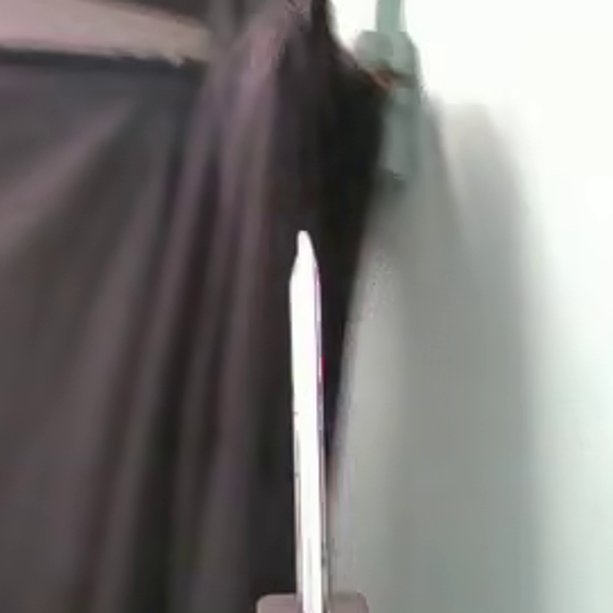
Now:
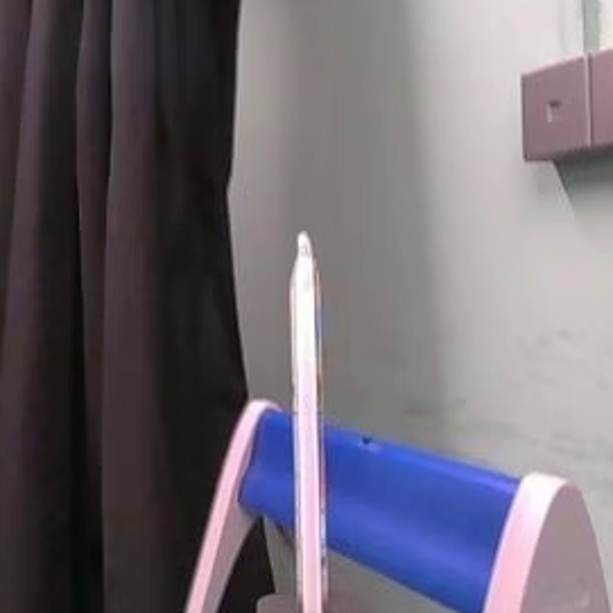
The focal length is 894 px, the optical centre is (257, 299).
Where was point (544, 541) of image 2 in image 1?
out of view
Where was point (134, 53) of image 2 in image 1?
[247, 371]
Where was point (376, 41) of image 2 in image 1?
[490, 371]
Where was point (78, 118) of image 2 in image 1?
[186, 427]
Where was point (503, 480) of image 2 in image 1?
out of view
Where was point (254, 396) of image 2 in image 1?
out of view
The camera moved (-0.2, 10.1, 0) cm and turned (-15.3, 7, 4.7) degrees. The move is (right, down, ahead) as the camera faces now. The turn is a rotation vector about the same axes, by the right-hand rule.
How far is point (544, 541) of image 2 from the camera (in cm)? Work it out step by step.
In image 1: out of view, so can't triangulate
Depth ≈ 38.9 cm
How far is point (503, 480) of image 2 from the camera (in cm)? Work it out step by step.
In image 1: out of view, so can't triangulate
Depth ≈ 42.4 cm
